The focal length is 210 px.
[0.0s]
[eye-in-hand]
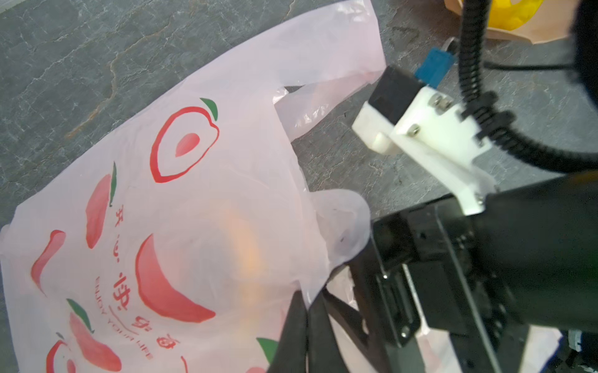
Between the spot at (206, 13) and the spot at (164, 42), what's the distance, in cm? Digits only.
7.0
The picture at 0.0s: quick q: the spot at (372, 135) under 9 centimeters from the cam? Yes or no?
no
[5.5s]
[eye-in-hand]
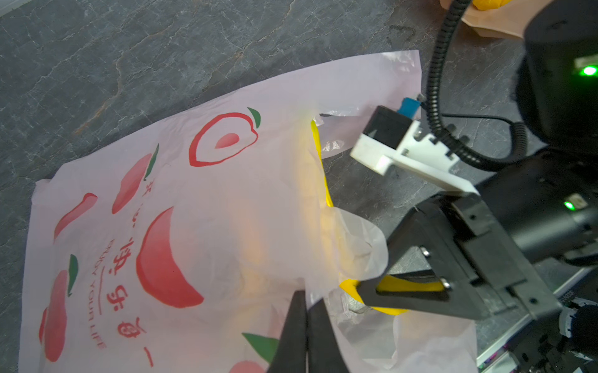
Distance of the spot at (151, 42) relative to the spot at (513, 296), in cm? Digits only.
44.9
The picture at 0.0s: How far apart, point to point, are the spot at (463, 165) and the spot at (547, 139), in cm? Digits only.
36.1
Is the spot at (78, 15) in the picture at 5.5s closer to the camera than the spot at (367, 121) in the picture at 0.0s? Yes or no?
no
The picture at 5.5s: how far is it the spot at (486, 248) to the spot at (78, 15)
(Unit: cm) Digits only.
52.3
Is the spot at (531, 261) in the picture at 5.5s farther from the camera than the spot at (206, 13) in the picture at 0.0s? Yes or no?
no
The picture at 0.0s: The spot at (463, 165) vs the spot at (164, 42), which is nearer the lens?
spot at (463, 165)
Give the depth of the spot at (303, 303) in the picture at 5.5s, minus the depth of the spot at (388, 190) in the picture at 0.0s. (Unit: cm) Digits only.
-20.2
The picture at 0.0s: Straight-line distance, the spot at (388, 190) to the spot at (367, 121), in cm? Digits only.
18.4
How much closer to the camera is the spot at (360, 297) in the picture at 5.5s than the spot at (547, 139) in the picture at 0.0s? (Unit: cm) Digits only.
15.6
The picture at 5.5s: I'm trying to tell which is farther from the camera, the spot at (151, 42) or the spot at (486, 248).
spot at (151, 42)
